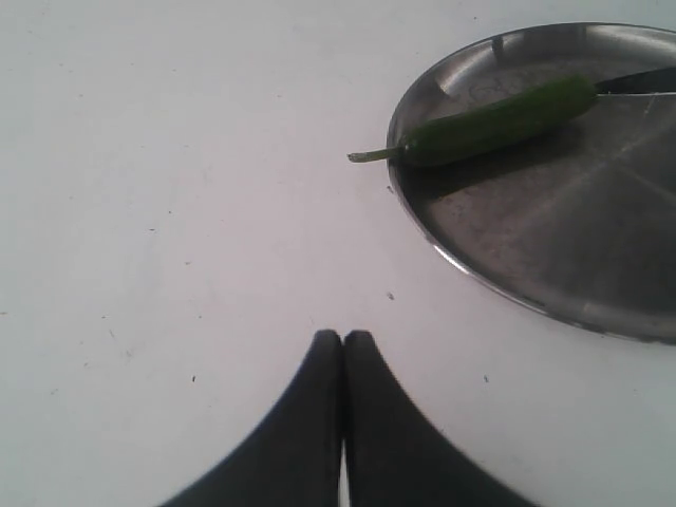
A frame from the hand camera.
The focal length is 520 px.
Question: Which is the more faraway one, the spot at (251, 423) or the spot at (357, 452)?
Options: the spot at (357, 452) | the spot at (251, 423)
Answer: the spot at (251, 423)

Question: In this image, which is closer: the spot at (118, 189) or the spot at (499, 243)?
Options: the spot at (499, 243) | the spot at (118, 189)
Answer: the spot at (499, 243)

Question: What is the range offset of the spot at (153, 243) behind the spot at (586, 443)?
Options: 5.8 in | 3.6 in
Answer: 3.6 in

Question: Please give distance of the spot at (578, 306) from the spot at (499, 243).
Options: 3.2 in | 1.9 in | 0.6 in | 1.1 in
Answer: 1.9 in

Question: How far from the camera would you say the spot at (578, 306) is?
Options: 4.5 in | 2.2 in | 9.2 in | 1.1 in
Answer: 9.2 in

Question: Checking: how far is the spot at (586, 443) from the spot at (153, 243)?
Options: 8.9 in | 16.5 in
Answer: 8.9 in

